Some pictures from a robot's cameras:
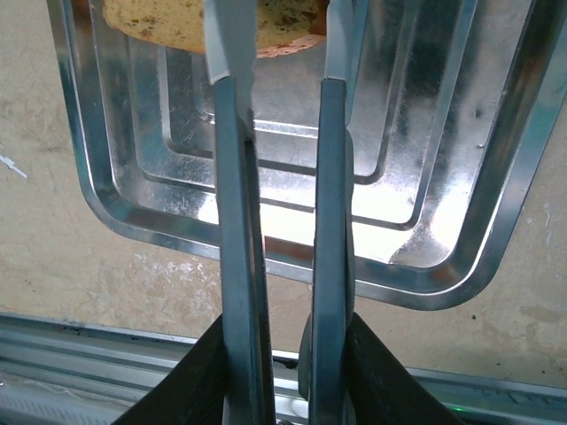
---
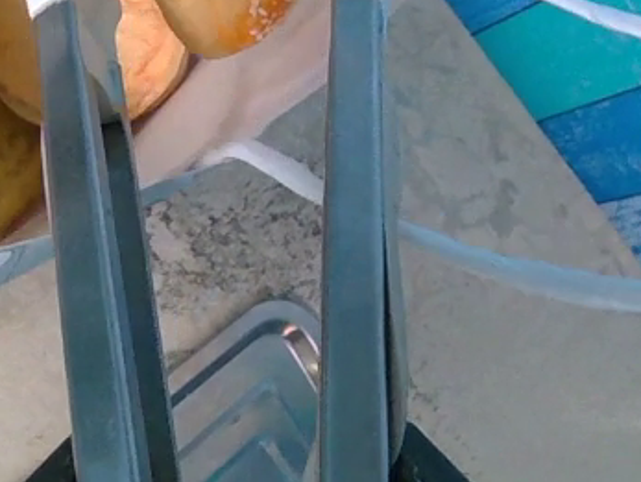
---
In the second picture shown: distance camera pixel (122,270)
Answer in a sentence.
In camera coordinates, pixel (122,270) has a depth of 0.093 meters.

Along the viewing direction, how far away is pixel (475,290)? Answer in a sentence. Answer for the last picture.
The camera sees pixel (475,290) at a depth of 0.544 meters.

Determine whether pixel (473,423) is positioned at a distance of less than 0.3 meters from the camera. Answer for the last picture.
no

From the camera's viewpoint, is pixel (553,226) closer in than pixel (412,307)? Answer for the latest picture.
no

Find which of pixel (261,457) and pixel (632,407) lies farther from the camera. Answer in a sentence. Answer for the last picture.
For pixel (261,457) versus pixel (632,407), the deeper object is pixel (632,407).

